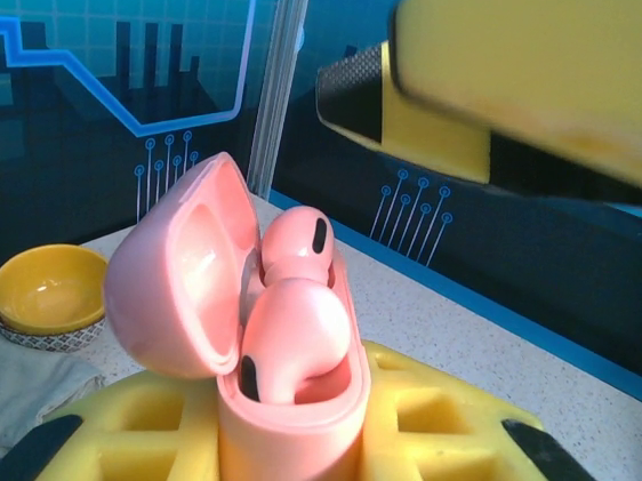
Q1. Guess how far the seated earbud at (297, 335) is from the lens. In cm, please.
A1. Roughly 5.8 cm

Q2. For my lab report, what is the width of the seated earbud at (297, 335) in cm?
A2. Roughly 1.4 cm

Q3. Give me the range from the camera to the pink rounded charging case at (175, 283). In cm, please.
A3. Roughly 4.8 cm

Q4. What's the distance from my viewpoint to the yellow bowl in cm?
A4. Roughly 46.8 cm

